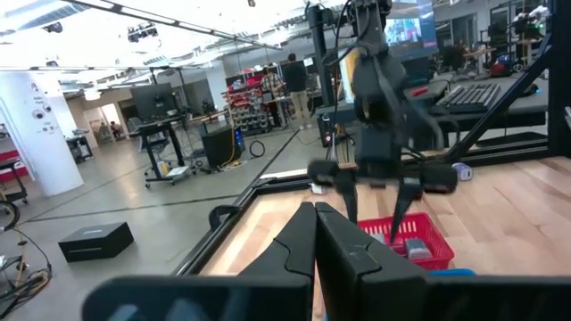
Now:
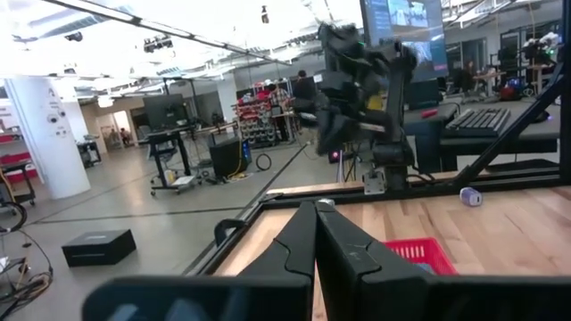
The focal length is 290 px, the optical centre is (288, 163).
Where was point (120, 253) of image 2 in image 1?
[118, 246]
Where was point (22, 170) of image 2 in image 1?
[11, 169]
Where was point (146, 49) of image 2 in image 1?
[131, 38]
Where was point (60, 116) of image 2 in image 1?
[46, 111]
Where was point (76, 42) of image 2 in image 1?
[55, 33]
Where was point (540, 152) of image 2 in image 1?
[529, 126]
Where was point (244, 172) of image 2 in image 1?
[238, 160]
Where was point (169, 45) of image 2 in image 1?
[154, 33]
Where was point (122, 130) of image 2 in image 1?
[112, 123]
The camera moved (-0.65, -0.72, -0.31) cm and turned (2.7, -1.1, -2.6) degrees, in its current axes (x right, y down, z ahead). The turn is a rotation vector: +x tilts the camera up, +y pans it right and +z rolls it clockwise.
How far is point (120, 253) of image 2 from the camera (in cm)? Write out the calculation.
Same point in image 1: (118, 246)
Lens distortion: small
Without the rotation = (118, 246) rotated by (-2.7, 1.1, 2.6) degrees = (119, 252)
Shift in x = 119 - 120 = -1 px, too small to triangulate
Depth by eye ≈ 255.4 cm
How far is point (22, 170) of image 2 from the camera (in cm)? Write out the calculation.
Same point in image 1: (11, 169)
Lens distortion: small
Without the rotation = (11, 169) rotated by (-2.7, 1.1, 2.6) degrees = (21, 170)
Shift in x = 21 - 22 = -1 px, too small to triangulate
Depth by eye ≈ 442.9 cm
